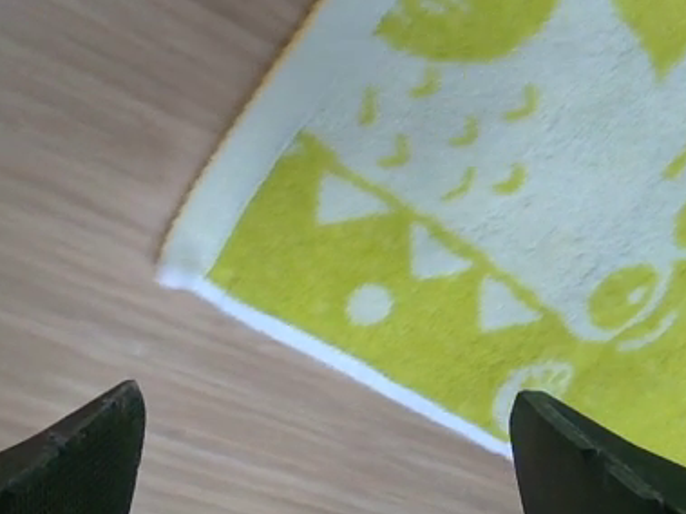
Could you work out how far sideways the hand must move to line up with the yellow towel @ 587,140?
Right: 0.074 meters.
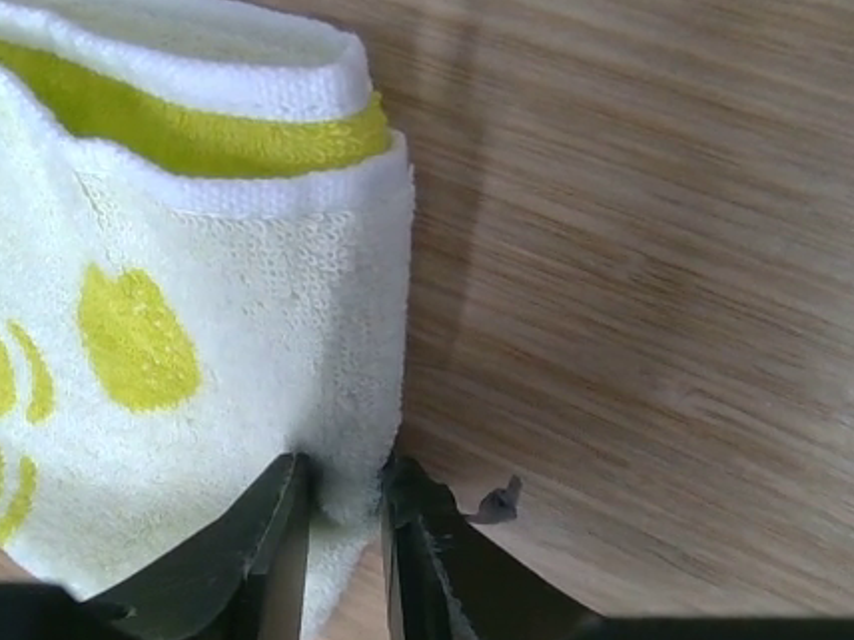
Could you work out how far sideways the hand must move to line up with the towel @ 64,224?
Left: 0.049 meters.
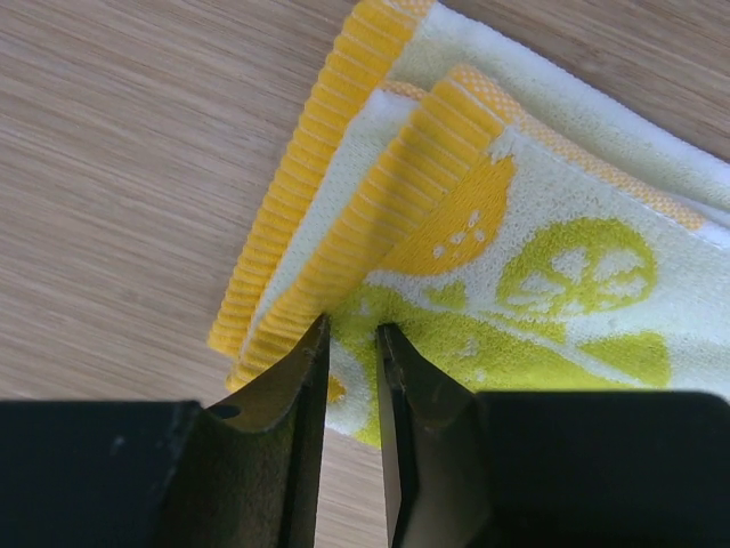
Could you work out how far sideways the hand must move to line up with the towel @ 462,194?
Right: 0.030 meters.
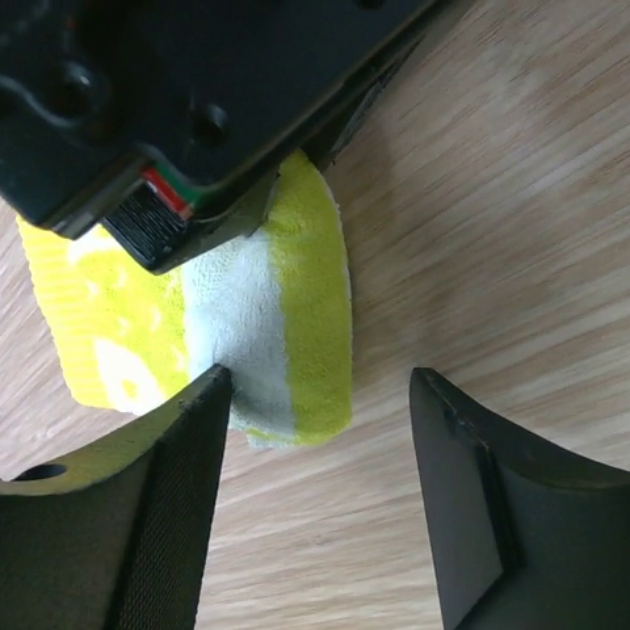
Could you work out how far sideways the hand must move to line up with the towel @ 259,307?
Left: 0.017 meters.
